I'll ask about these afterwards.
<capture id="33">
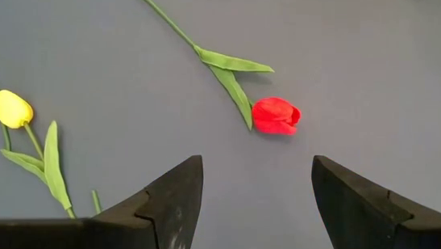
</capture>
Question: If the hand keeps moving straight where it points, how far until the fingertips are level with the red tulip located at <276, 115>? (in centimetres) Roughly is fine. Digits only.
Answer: 14

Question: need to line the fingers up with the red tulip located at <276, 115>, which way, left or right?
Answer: right

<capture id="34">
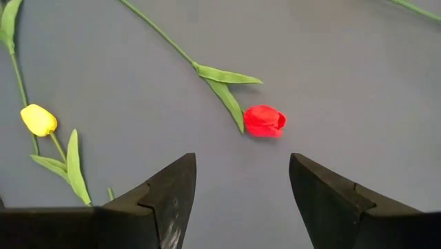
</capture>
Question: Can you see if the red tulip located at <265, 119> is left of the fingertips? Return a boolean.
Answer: False

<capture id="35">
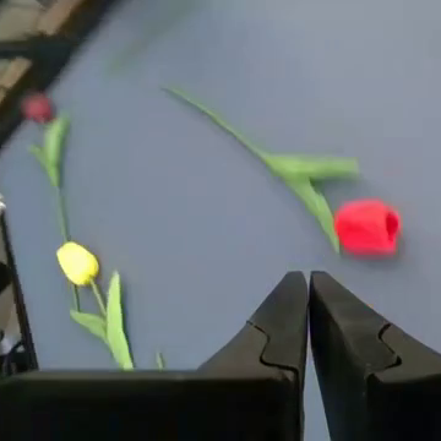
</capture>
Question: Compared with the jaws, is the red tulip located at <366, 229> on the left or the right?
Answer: right

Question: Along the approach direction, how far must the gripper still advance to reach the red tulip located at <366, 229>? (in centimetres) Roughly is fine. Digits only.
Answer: 15

